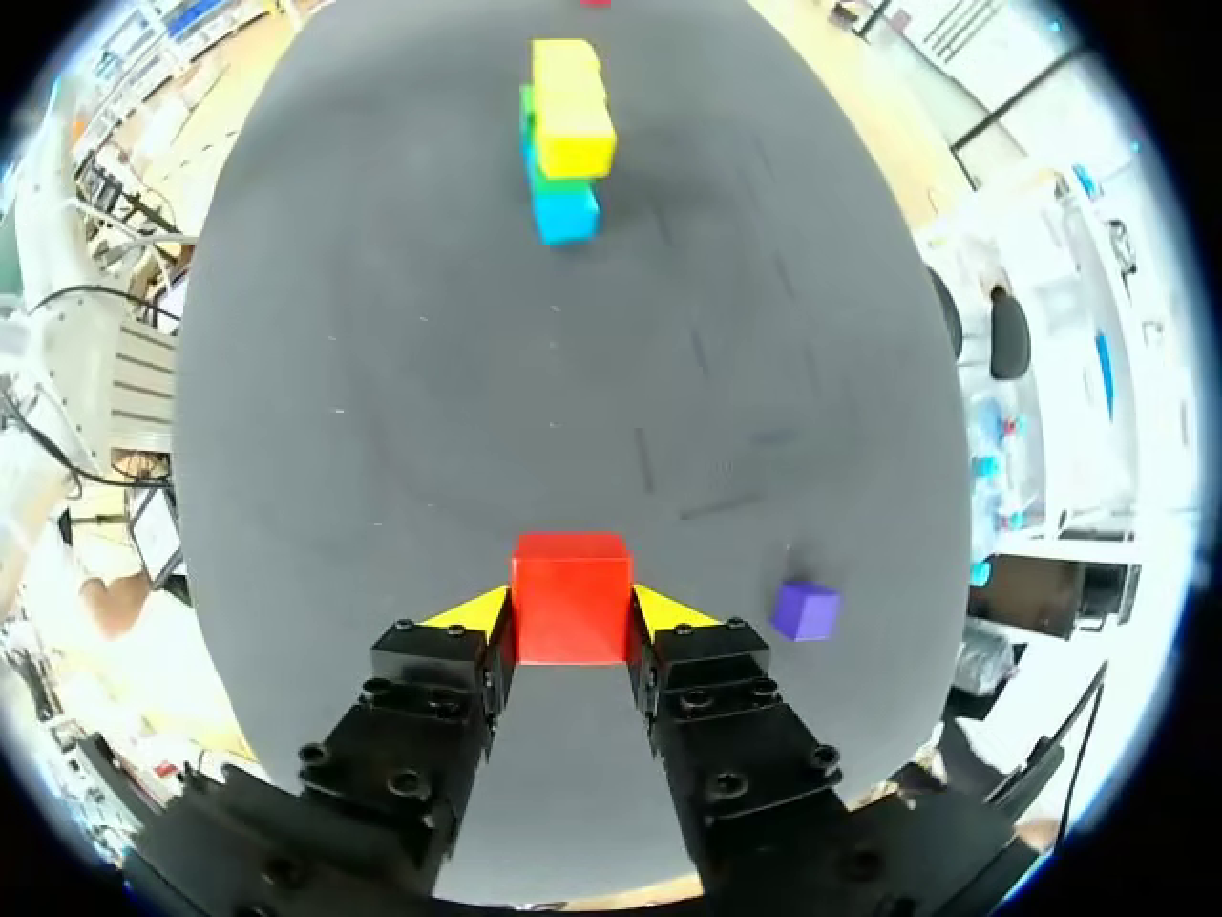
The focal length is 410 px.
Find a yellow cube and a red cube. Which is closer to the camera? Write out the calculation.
Yellow cube: pixel (575, 134), depth ≈ 13.7 cm
Red cube: pixel (569, 577), depth ≈ 9.7 cm
Compare the depths: 9.7 < 13.7
Answer: red cube
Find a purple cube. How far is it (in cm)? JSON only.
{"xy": [808, 606], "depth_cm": 19.4}
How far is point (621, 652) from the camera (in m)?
0.097
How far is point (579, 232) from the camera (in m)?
0.215
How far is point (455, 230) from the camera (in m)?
0.218
